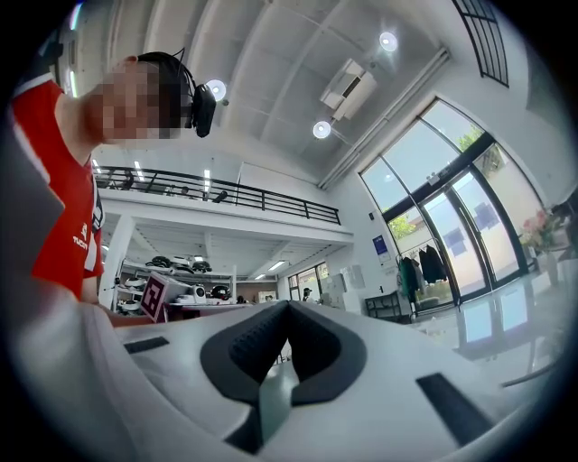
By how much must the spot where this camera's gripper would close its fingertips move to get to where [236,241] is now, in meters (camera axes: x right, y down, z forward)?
(-1.333, 0.256, 3.291)

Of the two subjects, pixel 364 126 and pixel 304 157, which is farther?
pixel 304 157

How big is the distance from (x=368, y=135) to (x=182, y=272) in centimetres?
546.8

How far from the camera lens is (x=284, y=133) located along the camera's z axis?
4094 mm

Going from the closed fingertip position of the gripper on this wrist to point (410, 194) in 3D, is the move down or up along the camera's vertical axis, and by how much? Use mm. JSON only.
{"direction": "up", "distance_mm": 941}

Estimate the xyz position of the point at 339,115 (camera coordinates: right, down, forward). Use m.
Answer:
(1.432, -3.210, 3.025)

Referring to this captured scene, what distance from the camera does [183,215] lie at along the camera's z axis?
2.095 m

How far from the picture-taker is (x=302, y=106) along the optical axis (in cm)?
338.6

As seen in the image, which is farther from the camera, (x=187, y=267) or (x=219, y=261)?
(x=219, y=261)

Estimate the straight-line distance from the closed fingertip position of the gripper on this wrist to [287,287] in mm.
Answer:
7034

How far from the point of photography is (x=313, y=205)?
160.39 inches

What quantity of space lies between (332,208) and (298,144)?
265.4 cm

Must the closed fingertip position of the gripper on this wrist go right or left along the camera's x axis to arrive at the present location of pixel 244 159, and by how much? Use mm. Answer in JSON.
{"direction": "left", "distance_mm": 1370}

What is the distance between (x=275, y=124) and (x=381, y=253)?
496.9cm

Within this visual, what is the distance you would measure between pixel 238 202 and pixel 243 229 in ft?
3.132

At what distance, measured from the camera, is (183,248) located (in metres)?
3.358

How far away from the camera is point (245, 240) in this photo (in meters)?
3.418

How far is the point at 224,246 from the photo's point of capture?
3573mm

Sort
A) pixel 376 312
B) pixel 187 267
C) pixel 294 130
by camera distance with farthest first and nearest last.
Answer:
pixel 294 130
pixel 376 312
pixel 187 267

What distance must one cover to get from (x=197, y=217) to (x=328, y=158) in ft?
16.712

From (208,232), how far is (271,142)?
3.774m

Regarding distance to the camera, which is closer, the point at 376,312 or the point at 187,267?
the point at 187,267

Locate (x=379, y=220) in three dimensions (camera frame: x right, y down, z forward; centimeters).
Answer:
(243.1, -23.5, 321.6)

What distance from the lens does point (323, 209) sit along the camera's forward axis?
4308mm

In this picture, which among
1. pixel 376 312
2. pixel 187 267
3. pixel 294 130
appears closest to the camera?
pixel 187 267

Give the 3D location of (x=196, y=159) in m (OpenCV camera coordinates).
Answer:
(-3.763, -2.895, 4.635)

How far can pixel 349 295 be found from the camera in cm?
318.3
